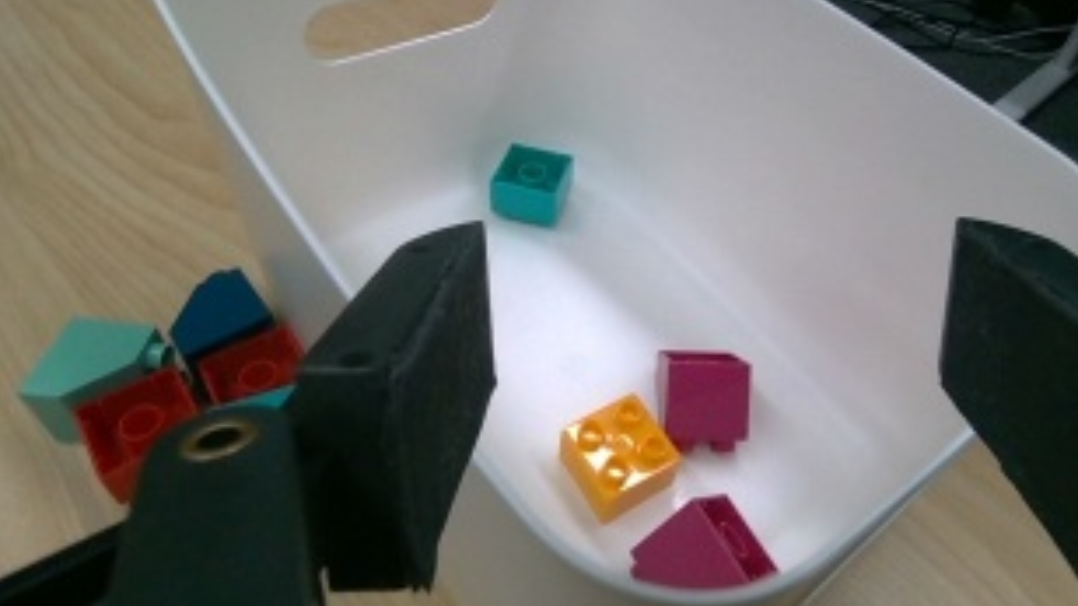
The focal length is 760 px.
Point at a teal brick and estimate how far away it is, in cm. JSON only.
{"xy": [533, 187], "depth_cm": 35.1}
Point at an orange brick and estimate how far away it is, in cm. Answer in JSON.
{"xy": [624, 460], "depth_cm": 26.2}
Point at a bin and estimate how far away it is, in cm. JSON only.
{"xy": [736, 61], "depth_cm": 30.0}
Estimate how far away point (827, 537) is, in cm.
27.5
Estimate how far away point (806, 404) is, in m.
0.315
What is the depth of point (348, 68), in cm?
30.1
